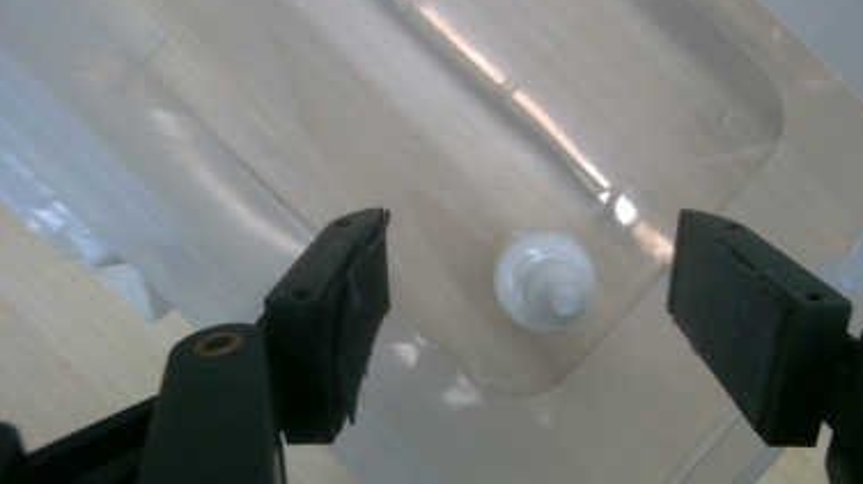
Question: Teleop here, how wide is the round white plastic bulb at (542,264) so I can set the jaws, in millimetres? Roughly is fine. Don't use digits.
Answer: Forty-one millimetres

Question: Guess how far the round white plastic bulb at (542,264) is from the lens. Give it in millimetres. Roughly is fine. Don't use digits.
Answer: Two hundred one millimetres

